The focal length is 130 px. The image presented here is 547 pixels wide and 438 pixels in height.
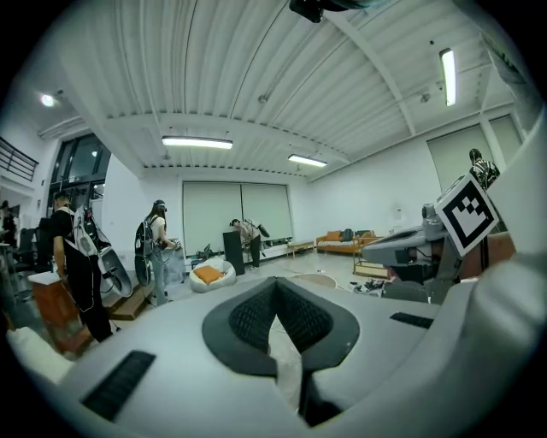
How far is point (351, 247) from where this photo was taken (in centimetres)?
313.7

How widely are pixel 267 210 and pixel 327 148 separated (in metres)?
2.659

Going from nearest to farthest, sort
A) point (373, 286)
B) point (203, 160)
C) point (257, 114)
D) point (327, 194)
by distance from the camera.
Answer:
point (373, 286) < point (257, 114) < point (203, 160) < point (327, 194)

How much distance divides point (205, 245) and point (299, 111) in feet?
12.771

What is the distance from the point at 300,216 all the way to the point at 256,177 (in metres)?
2.127

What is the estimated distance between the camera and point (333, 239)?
3.965 meters

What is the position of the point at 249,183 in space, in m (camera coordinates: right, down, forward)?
(-0.843, -1.070, 4.241)

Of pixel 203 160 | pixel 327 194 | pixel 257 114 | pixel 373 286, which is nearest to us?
pixel 373 286

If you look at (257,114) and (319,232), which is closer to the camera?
(257,114)

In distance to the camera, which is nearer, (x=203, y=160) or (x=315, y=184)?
(x=203, y=160)

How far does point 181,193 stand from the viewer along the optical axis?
3.156 metres

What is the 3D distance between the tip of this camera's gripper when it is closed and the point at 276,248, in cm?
430.7

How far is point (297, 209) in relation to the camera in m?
4.786

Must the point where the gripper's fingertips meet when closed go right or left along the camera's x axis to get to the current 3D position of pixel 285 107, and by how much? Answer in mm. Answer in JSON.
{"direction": "right", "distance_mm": 178}

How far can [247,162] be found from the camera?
3478 millimetres

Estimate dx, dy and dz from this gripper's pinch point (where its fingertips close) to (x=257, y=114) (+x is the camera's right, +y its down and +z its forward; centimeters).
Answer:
(-28.1, -173.0, 170.7)

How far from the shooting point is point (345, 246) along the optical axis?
329.2cm

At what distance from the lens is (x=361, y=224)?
11.242 feet

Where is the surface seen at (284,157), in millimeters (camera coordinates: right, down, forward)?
(281, -1618, 3458)

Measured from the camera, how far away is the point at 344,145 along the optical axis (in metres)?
2.852

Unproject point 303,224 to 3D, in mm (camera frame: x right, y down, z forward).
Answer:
(1129, 356, 4840)

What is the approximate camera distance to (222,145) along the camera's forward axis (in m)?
2.002

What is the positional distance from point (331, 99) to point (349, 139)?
1.395 m

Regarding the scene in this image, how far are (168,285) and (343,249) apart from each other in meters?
4.482

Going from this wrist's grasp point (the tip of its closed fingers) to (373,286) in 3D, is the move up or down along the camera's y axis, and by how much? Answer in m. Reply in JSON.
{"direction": "down", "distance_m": 0.981}

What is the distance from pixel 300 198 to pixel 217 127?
375.5 centimetres

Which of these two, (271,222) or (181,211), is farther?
(271,222)
